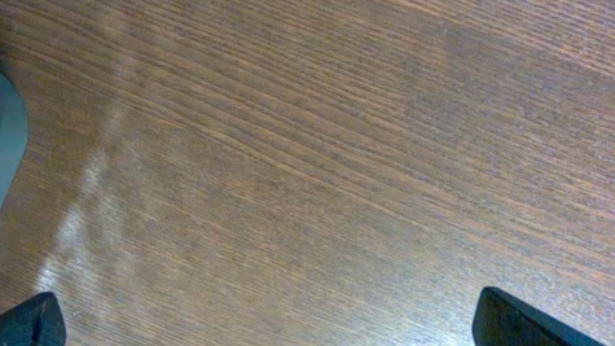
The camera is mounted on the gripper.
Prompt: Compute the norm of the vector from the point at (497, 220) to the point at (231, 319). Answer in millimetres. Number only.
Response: 159

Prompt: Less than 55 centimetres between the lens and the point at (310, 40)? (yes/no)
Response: Yes.

